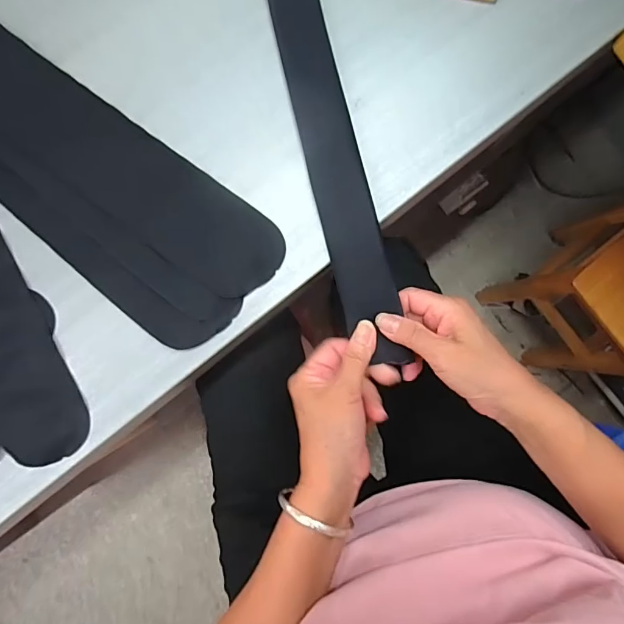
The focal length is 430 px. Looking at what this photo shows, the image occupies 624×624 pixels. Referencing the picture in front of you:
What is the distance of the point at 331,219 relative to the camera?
1.233 feet

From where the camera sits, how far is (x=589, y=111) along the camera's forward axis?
1.07 metres

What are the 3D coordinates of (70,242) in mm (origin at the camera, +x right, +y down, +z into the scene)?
(-200, -59, 367)

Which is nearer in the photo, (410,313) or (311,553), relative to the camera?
(311,553)

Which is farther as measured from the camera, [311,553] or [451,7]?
[451,7]

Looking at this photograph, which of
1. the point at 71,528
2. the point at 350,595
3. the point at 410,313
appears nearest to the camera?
the point at 350,595

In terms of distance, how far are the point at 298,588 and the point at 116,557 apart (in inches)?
37.42

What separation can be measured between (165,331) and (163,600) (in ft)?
3.31

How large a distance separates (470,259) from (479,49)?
0.78 metres

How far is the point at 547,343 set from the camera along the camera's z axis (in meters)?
1.08

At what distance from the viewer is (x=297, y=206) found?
381mm

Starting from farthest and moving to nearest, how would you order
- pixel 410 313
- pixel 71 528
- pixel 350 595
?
pixel 71 528, pixel 410 313, pixel 350 595

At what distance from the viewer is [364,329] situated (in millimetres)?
361

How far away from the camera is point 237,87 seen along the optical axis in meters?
0.39

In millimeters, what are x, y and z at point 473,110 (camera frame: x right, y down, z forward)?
(150, -186, 382)

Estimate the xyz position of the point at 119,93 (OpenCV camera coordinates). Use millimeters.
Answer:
(-172, -197, 385)

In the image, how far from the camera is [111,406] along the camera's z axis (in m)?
0.37

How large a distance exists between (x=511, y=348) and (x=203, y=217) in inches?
38.64

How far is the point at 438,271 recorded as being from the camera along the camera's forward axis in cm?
111.4

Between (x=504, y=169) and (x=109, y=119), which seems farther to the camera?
(x=504, y=169)

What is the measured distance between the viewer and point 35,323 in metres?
0.37

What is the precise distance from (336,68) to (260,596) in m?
0.43

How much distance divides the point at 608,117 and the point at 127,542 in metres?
1.59
